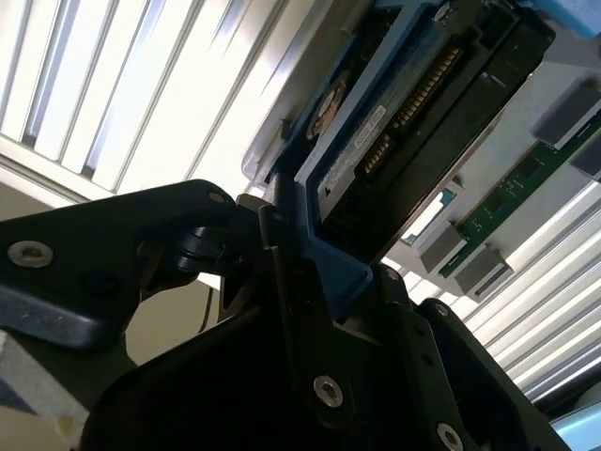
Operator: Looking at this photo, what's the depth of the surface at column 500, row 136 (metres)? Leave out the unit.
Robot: 0.234
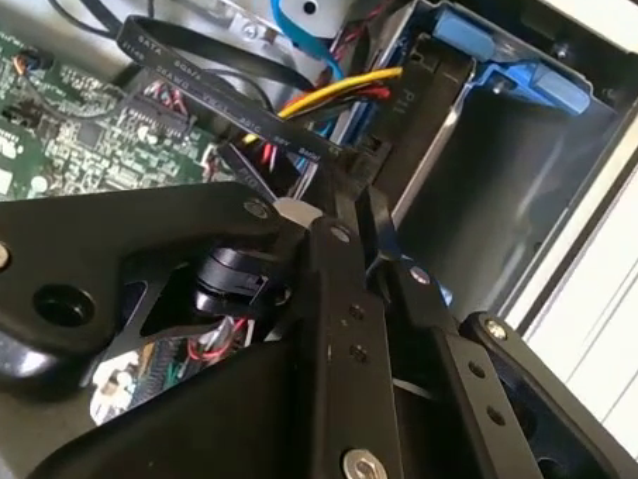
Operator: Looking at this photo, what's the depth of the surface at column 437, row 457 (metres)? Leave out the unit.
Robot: 0.079
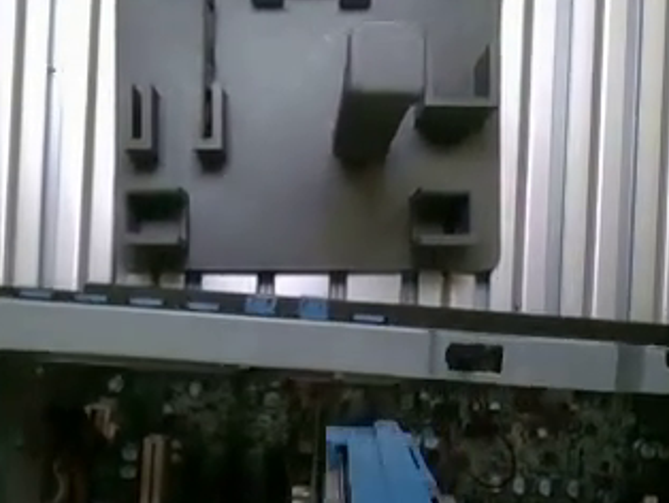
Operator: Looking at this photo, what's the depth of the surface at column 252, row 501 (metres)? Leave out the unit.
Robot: 0.424
